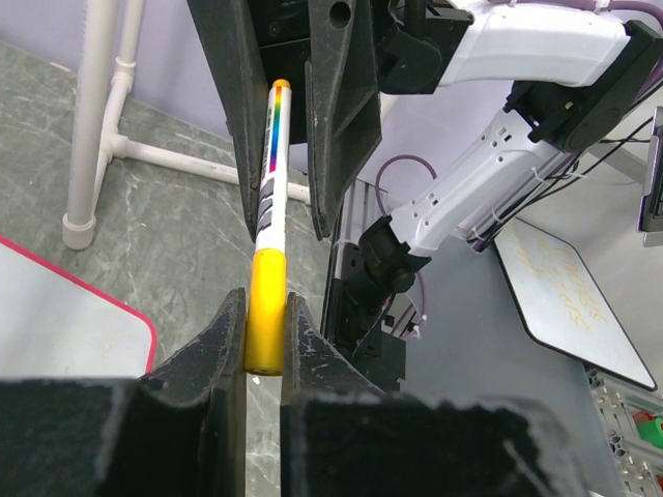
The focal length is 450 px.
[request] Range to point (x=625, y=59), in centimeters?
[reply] 40.0 centimeters
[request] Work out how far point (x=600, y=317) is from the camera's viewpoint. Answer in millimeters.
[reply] 963 millimeters
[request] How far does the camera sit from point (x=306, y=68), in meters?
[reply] 0.187 meters
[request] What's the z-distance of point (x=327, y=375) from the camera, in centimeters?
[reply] 8.0 centimeters
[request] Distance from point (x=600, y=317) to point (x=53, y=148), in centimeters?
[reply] 105.4 centimeters
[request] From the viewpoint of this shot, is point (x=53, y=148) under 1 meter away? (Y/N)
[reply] Y
